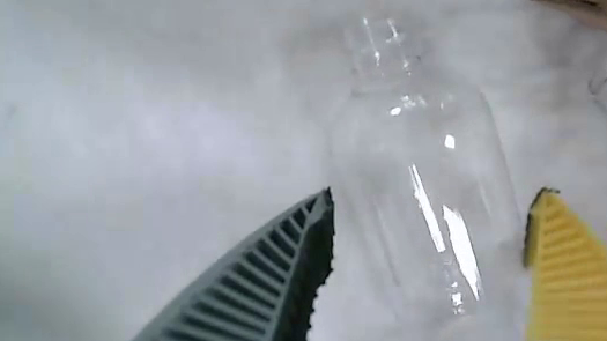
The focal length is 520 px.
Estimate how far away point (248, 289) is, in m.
0.092
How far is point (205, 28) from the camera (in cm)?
14.3
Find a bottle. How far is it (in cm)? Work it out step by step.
Location: (423, 188)
Opposite edges: (343, 209), (510, 184)
Size in pixels = √((510 - 343)² + (209 - 184)²) = 169 px
Real size ≈ 5.3 cm
Depth = focal length · real size / size in pixels = 520 · 5.3 / 169 = 16.3 cm
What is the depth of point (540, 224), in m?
0.110
